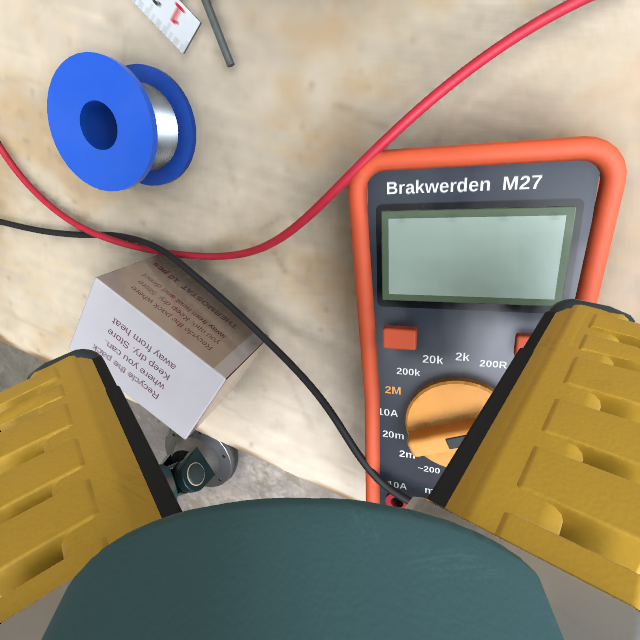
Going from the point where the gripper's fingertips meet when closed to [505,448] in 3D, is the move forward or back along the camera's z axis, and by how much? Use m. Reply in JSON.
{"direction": "back", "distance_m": 0.050}

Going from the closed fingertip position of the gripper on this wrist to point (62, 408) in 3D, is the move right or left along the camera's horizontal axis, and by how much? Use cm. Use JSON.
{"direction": "left", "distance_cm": 5.5}

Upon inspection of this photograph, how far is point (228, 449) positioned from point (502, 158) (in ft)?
1.546

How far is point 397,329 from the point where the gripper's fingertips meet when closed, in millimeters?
44

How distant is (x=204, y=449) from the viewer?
1.674 feet

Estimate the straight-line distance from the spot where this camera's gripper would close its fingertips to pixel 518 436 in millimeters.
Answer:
58

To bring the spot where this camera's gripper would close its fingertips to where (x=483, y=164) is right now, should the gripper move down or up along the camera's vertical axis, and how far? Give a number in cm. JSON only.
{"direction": "up", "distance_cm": 6.0}

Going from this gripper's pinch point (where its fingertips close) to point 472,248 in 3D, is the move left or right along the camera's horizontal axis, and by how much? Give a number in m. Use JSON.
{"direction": "right", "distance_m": 0.048}

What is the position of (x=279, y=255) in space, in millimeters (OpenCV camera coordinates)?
(-19, -30, 198)

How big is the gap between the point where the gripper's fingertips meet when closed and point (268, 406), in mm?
124

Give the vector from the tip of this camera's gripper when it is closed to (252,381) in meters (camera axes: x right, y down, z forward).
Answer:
(-0.037, 0.019, 0.113)

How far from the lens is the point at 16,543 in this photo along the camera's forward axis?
64 mm

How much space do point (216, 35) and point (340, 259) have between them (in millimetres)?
101

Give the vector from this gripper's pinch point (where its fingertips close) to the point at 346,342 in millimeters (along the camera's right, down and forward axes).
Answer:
(13, -3, 87)

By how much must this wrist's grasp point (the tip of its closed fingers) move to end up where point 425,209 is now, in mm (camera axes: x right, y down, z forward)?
(34, -50, 19)

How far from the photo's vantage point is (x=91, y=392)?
0.096m

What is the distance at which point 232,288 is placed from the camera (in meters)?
0.212

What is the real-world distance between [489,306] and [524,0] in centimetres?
10.0

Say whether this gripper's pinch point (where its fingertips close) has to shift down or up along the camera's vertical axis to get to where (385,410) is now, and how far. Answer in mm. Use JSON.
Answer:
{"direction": "down", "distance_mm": 22}

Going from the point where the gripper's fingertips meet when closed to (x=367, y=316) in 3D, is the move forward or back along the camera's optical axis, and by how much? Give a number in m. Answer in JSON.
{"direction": "forward", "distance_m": 0.036}
